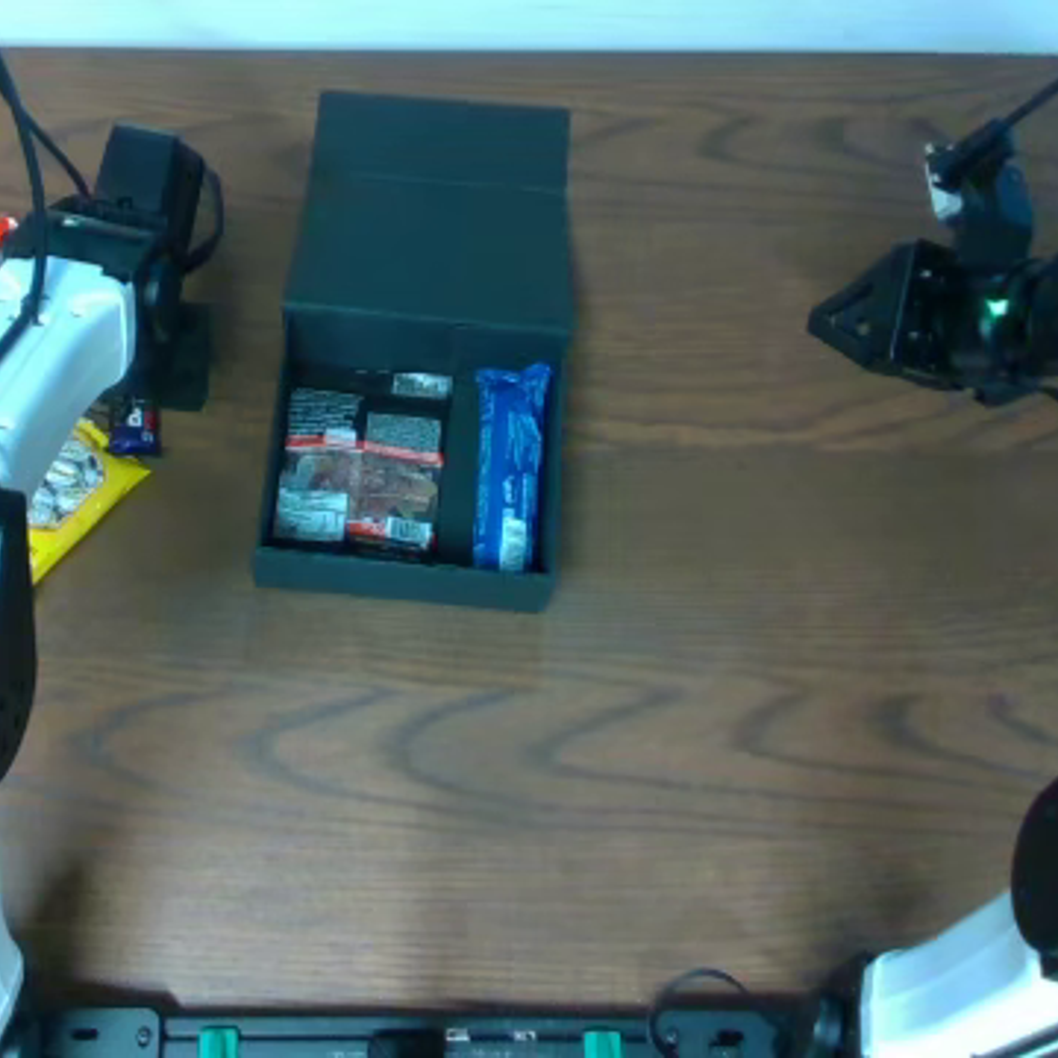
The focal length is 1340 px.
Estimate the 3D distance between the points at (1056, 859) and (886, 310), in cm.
33.6
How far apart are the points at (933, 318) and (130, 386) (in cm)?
46.5
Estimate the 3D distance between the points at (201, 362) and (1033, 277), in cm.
47.6
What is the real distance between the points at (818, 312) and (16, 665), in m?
0.51
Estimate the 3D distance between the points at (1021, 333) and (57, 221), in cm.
48.1
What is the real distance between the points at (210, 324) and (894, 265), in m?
0.41
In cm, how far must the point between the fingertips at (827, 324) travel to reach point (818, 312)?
1.4
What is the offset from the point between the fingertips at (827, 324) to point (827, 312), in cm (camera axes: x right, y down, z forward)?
-0.6, -0.4, -1.7
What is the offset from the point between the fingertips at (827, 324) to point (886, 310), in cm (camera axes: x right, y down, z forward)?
0.5, 0.4, -7.8
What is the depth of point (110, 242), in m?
0.67
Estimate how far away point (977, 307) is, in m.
0.68
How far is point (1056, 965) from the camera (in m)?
0.49
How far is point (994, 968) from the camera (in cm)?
56.1
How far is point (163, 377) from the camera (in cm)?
85.1
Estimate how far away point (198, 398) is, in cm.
85.2
